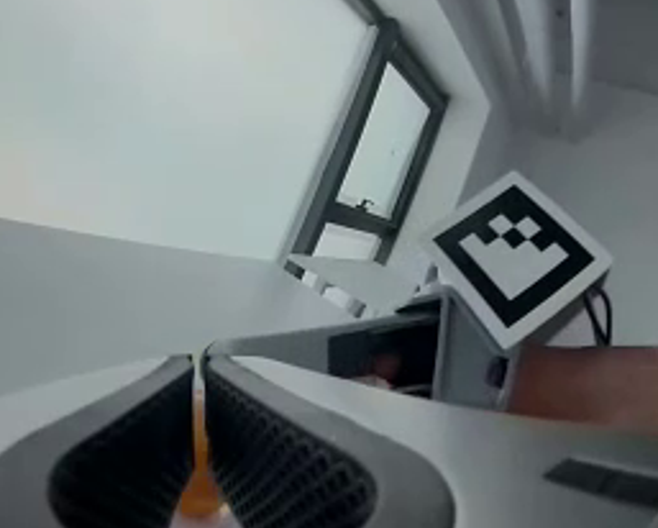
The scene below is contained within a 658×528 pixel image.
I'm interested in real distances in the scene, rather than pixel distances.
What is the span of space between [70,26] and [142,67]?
22.6 centimetres

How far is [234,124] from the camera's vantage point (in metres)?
1.177

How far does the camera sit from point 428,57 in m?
1.801

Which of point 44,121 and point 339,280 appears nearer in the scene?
point 44,121

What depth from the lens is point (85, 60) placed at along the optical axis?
0.702m

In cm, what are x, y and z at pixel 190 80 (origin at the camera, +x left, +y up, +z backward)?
(37.8, 52.0, -96.7)

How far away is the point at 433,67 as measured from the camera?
1913 mm

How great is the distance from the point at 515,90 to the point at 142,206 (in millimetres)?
2381

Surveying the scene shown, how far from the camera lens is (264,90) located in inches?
47.80

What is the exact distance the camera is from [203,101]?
3.406 ft

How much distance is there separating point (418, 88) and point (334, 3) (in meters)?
0.809

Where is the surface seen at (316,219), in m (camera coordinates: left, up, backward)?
(0.050, 0.187, -1.663)

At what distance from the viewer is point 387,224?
2338mm

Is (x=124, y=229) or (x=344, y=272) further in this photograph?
(x=344, y=272)

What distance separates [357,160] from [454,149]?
757 mm

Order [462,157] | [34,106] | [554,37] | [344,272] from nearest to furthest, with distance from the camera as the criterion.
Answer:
[34,106], [344,272], [554,37], [462,157]

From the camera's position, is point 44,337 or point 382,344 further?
point 44,337

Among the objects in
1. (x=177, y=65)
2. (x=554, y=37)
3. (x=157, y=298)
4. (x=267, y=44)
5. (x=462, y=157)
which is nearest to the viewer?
(x=157, y=298)

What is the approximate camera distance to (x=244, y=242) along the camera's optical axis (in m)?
1.495

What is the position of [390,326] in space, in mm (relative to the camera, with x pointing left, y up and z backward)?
(-30, -31, -203)

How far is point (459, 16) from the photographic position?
142.0 cm

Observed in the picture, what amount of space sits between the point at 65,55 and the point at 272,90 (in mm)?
732

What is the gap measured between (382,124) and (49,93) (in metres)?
1.552
